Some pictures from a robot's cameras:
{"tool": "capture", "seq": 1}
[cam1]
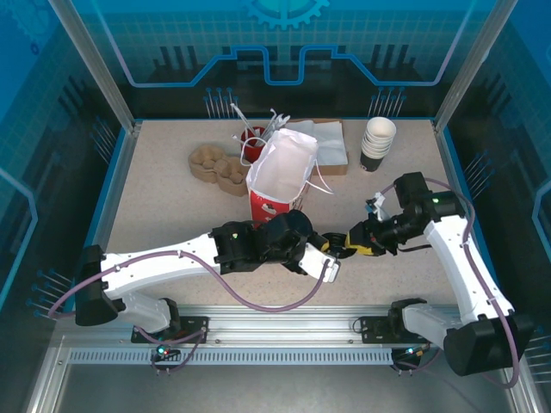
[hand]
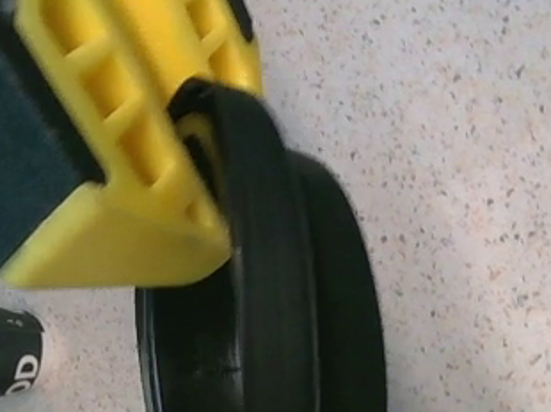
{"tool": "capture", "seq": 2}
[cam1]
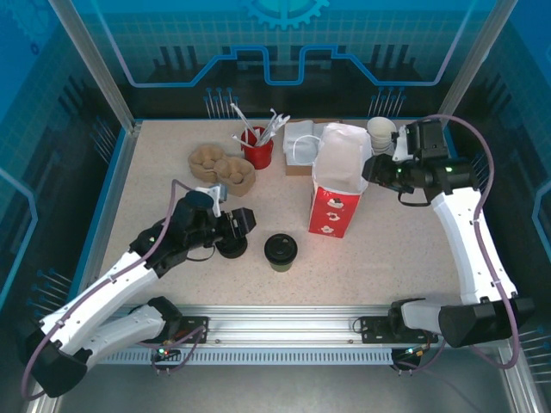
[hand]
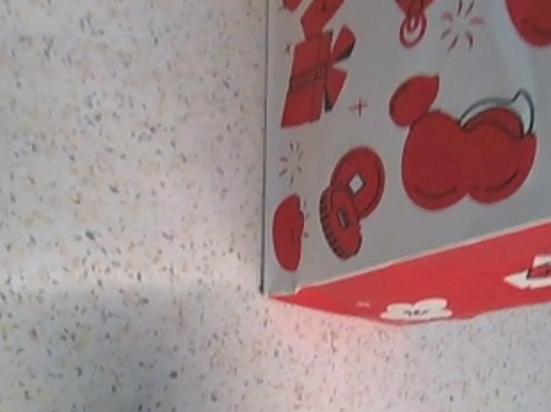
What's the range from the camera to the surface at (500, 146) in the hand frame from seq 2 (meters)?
0.260 m.

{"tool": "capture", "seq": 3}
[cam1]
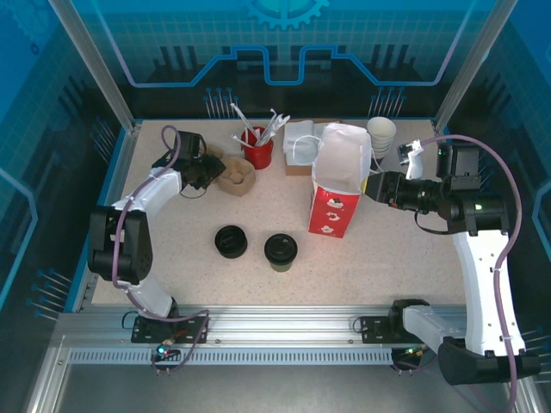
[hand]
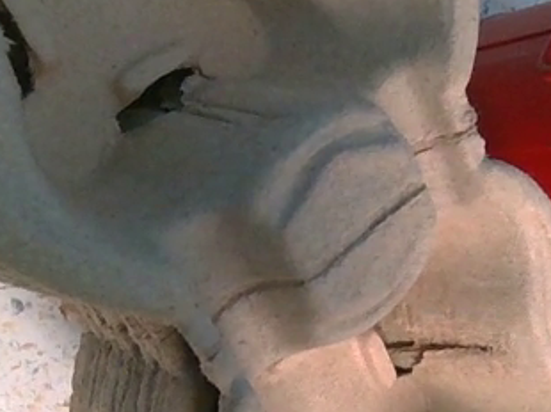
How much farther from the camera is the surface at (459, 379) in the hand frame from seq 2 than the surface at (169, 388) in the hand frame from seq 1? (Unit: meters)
0.293 m.

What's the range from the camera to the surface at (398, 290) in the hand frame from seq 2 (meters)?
0.327 m.

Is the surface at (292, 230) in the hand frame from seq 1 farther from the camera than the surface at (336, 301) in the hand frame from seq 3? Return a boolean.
False

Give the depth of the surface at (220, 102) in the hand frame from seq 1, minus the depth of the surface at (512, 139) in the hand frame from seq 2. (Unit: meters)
-0.153 m.

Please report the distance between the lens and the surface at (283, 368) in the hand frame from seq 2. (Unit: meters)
0.357 m.

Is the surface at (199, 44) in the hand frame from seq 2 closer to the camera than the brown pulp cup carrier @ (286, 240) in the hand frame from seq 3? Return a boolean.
False

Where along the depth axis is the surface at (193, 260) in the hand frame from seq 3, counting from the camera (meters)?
0.102 m.

